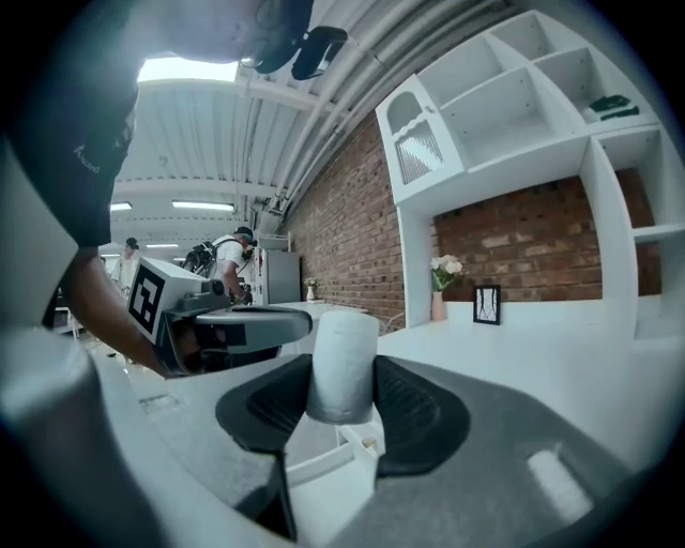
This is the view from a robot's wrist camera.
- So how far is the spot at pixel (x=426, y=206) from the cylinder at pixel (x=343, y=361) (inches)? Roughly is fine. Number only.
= 30
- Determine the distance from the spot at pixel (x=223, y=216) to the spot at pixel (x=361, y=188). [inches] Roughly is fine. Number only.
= 170
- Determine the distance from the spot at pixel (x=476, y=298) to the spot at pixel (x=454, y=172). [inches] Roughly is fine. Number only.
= 20
